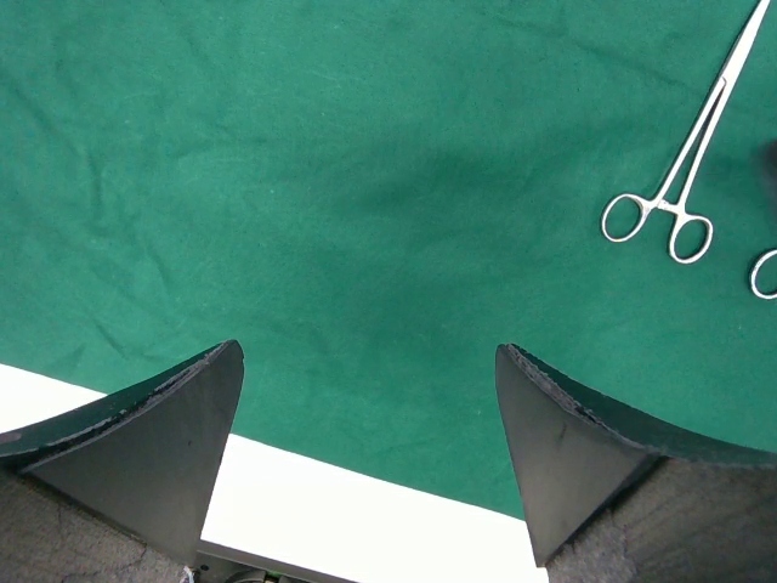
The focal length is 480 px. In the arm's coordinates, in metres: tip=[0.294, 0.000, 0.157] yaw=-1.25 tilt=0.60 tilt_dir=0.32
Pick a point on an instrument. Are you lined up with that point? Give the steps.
Instrument: at (713, 108)
Going straight down, the gripper lands at: (381, 259)
Error right in the image ≈ 0.180 m
Error up in the image ≈ 0.086 m
Image right, in the arm's axes = (cos(yaw), sin(yaw)) = (cos(-1.25), sin(-1.25)) = (0.315, -0.949)
Image up, in the arm's axes = (-sin(yaw), cos(yaw)) = (0.949, 0.315)
Move = error right · image right + error up · image up = 0.180 · (0.315, -0.949) + 0.086 · (0.949, 0.315) = (0.138, -0.144) m
Target = tip + move = (0.294, 0.000) + (0.138, -0.144) = (0.432, -0.144) m
Distance to move = √(0.138² + (-0.144)²) = 0.199 m
Lined up (within 0.02 m)? 0.199 ≥ 0.02, so no
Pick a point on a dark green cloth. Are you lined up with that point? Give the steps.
Dark green cloth: at (359, 188)
Going straight down, the gripper lands at: (381, 259)
Error right in the image ≈ -0.011 m
Error up in the image ≈ 0.042 m
Image right, in the arm's axes = (cos(yaw), sin(yaw)) = (cos(-1.25), sin(-1.25)) = (0.315, -0.949)
Image up, in the arm's axes = (-sin(yaw), cos(yaw)) = (0.949, 0.315)
Move = error right · image right + error up · image up = -0.011 · (0.315, -0.949) + 0.042 · (0.949, 0.315) = (0.036, 0.024) m
Target = tip + move = (0.294, 0.000) + (0.036, 0.024) = (0.330, 0.024) m
Distance to move = √(0.036² + 0.024²) = 0.043 m
Lined up (within 0.02 m)? 0.043 ≥ 0.02, so no
